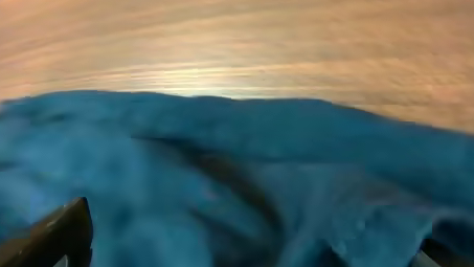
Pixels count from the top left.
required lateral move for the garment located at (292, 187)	right
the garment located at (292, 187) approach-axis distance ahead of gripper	3 inches
